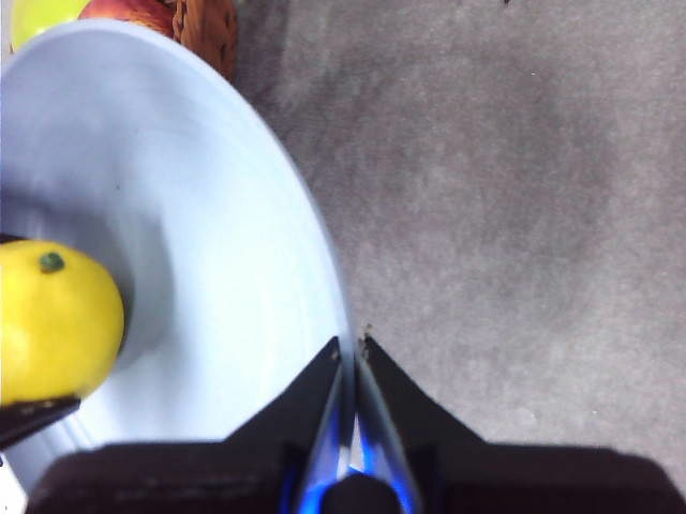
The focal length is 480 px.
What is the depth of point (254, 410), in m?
0.16
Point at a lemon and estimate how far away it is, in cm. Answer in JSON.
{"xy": [62, 310], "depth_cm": 16.8}
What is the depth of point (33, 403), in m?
0.17
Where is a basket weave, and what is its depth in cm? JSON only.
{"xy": [206, 24], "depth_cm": 27.9}
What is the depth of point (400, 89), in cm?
26.8
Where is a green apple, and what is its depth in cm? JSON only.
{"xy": [34, 16], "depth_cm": 31.1}
